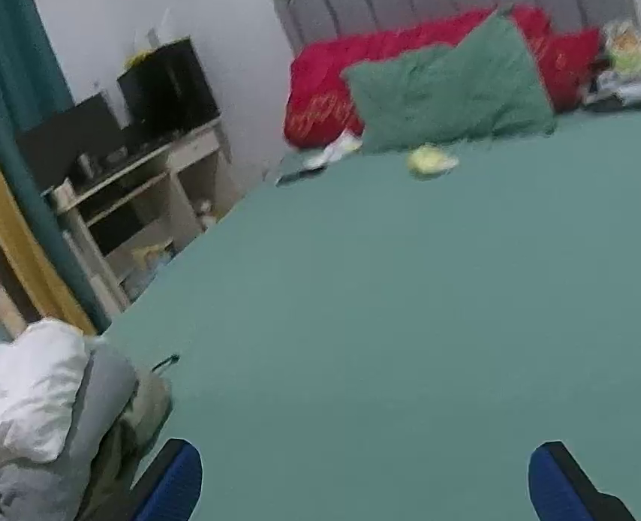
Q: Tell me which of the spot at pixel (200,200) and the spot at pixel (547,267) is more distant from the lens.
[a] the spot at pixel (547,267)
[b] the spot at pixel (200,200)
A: b
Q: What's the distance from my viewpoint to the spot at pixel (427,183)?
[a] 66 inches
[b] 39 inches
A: b
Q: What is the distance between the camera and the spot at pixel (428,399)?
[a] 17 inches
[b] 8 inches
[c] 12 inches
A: a
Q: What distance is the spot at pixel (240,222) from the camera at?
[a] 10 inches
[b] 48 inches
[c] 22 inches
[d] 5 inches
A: b
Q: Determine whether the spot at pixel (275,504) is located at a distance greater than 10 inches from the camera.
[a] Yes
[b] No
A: a
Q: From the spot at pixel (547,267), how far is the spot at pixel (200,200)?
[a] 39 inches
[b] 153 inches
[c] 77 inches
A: c
